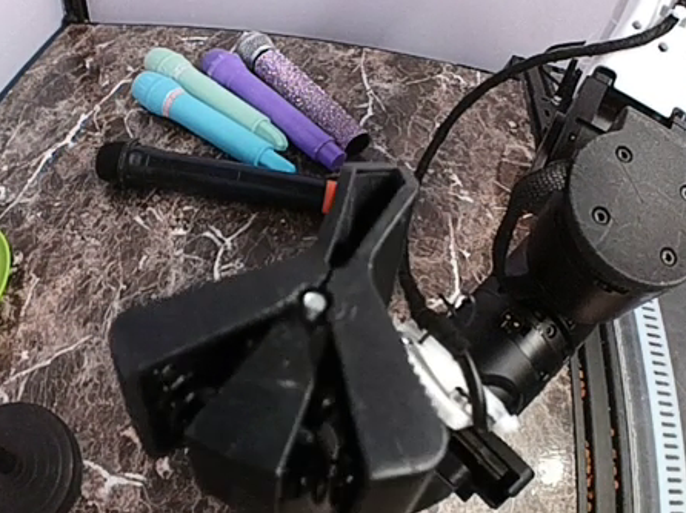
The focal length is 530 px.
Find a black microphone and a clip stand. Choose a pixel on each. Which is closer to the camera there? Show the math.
Black microphone: pixel (128, 165), depth ≈ 47.4 cm
Clip stand: pixel (19, 461), depth ≈ 33.7 cm
Comparison: 33.7 < 47.4
Closer: clip stand
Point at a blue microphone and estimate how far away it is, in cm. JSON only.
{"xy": [159, 92], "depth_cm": 54.5}
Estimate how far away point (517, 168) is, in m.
0.581
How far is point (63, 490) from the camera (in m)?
0.336
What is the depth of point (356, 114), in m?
0.601
